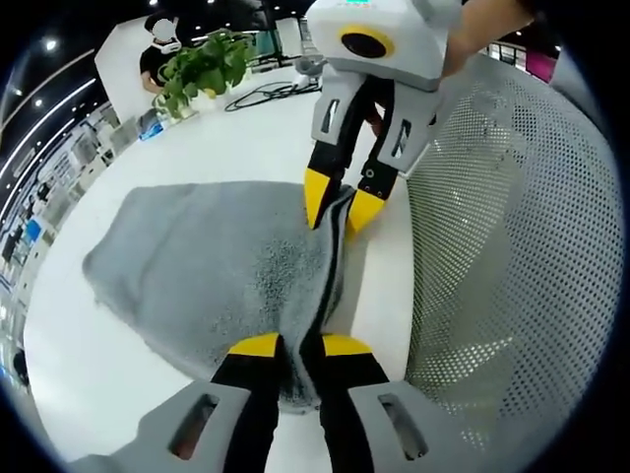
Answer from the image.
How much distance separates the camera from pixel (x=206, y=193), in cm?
21.9 cm
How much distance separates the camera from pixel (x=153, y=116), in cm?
57.2 cm
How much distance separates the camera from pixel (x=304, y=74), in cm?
56.6 cm
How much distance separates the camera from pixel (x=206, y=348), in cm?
11.6 cm
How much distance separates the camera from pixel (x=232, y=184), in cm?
22.0 cm
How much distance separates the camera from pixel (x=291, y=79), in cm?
70.8 cm
